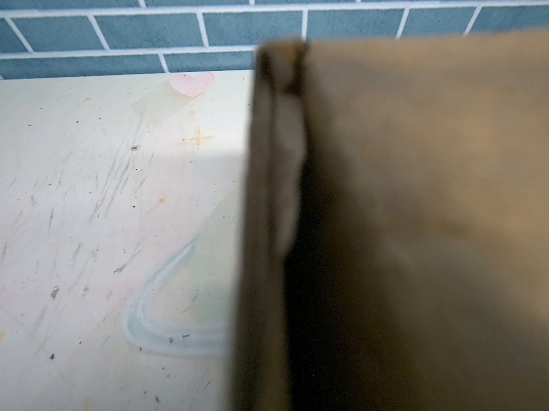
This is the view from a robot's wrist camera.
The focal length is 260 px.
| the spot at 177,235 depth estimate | 20.4 centimeters |
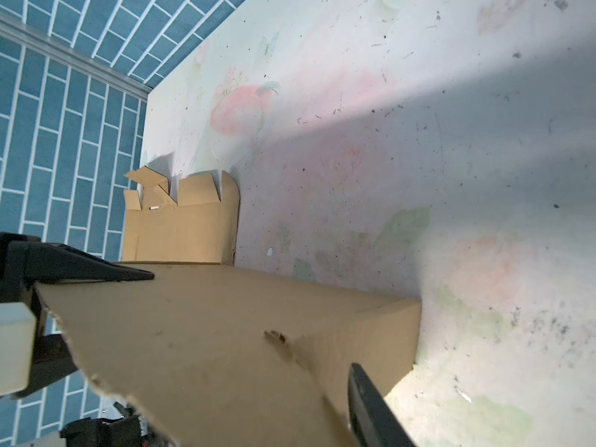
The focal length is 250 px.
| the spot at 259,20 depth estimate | 41.4 centimeters |
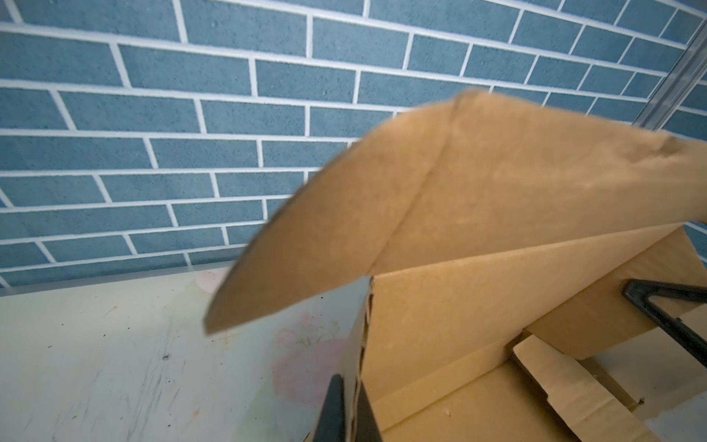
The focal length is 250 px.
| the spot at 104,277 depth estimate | 36.5 centimeters |
